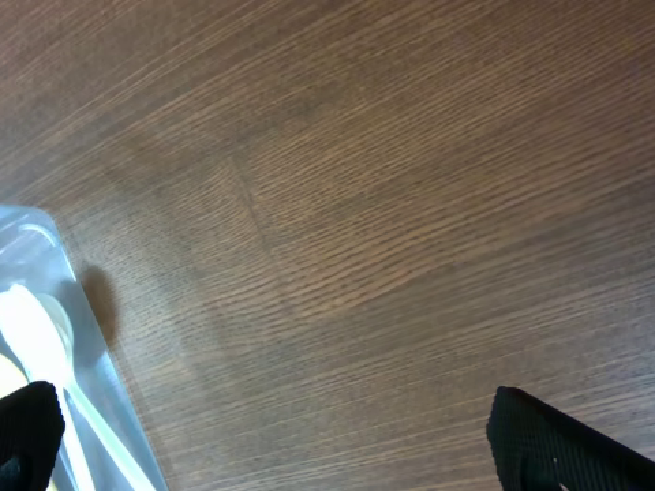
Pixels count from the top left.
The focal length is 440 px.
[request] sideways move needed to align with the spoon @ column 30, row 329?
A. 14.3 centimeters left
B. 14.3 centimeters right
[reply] A.
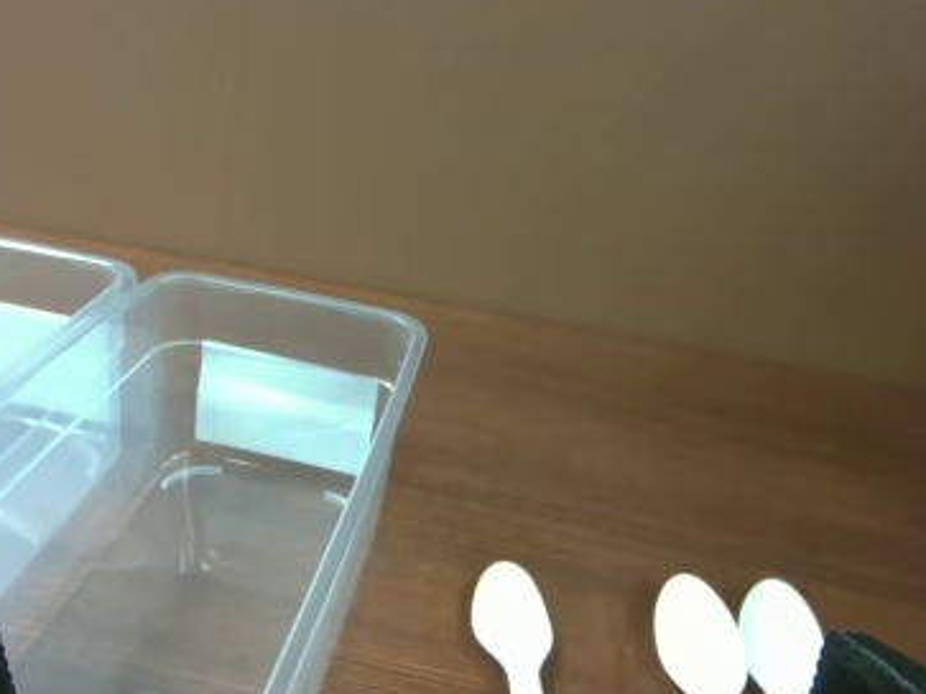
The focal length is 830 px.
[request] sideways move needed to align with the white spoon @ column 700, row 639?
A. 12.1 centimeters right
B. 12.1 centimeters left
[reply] A.
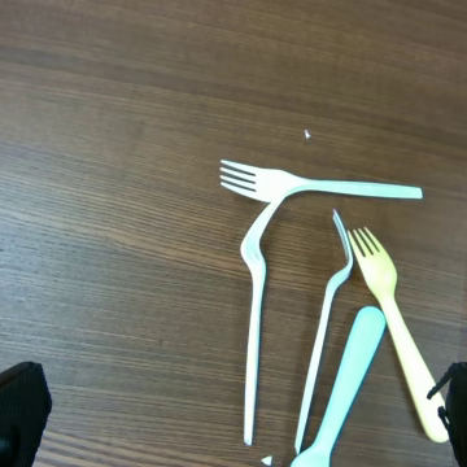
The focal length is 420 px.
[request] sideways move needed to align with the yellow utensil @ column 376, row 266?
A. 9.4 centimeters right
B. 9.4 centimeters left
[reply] A.
